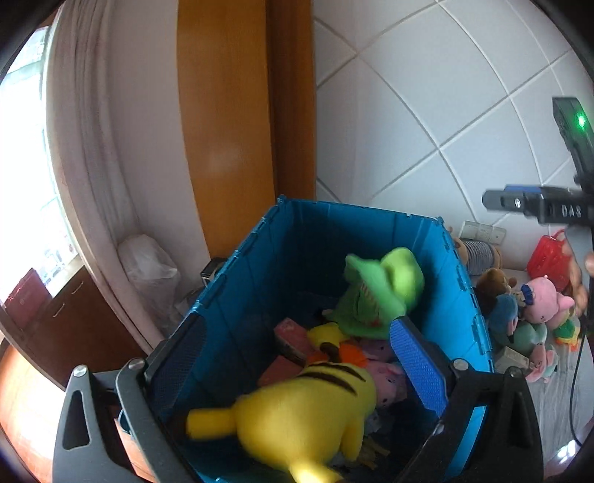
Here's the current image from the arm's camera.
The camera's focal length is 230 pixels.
depth order the spot at <249, 100> vs the spot at <398, 409> - farther: the spot at <249, 100>
depth order the spot at <366, 66> vs the spot at <354, 434> - farther: the spot at <366, 66>
depth order the spot at <211, 131> vs the spot at <229, 193> - farther: the spot at <229, 193>
estimated depth of the spot at <331, 73>: 56.1cm
spatial distance the spot at <331, 73> to the spot at <354, 434>: 86.9cm
